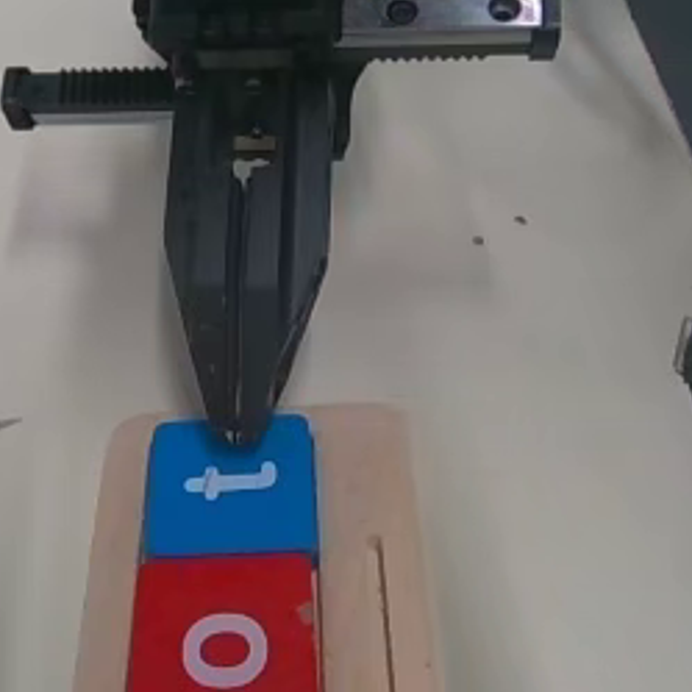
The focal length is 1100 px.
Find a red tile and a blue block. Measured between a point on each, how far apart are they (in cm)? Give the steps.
Red tile: pixel (226, 626), depth ~ 18.1 cm
Blue block: pixel (218, 501), depth ~ 19.8 cm
Difference across the image ~ 1.7 cm
Depth difference = 19.8 - 18.1 = 1.7 cm
Straight-line distance = sqrt(difference across the image**2 + depth difference**2) = sqrt(1.7**2 + 1.7**2) = 2.4 cm
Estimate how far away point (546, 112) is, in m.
0.303
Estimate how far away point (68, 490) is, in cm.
22.7
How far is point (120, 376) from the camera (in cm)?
24.8
